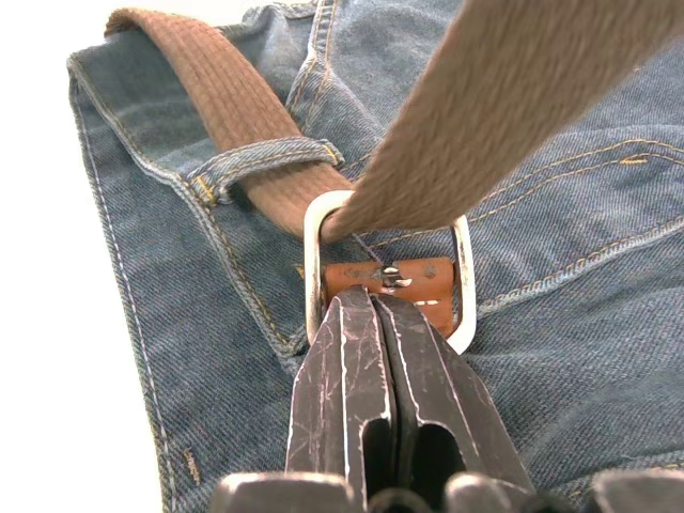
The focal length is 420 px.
### So which is further, the buckle seen at (x=387, y=273) or the braided belt seen at (x=230, y=117)? Answer in a sentence.
The braided belt sits farther back.

### What's the length of the vector from pixel (x=127, y=333) to the braided belt seen at (x=230, y=117)? Tell me briefly.
About 7.9 cm apart.

### How far from the camera would you say pixel (x=127, y=333) is? Answer in a sentence.
It's about 12.9 cm away.

